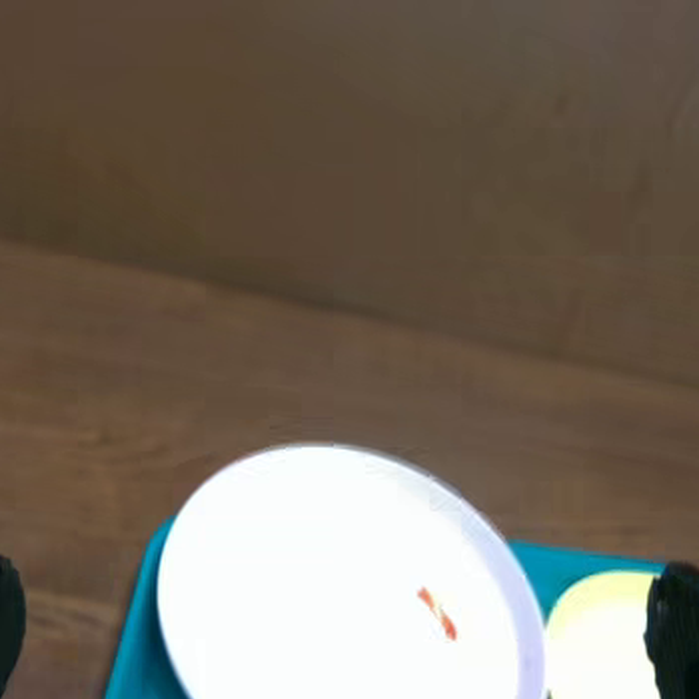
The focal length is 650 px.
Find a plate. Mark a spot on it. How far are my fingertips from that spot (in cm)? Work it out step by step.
Where the fingertips would meet: pixel (330, 590), depth ≈ 9.5 cm
Plate: pixel (348, 606), depth ≈ 31.8 cm
Forward = object depth - fingertip depth = 31.8 - 9.5 = 22.3 cm
Right of the fingertips ≈ 0.7 cm
Down from the fingertips ≈ 8.6 cm
Straight-line distance = √(forward² + right² + down²) = √(22.3² + 0.7² + 8.6²) = 23.9 cm
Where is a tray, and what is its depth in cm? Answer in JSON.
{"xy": [558, 572], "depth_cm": 37.8}
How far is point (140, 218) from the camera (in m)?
0.606
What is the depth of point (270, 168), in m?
0.577
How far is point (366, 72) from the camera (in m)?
0.534
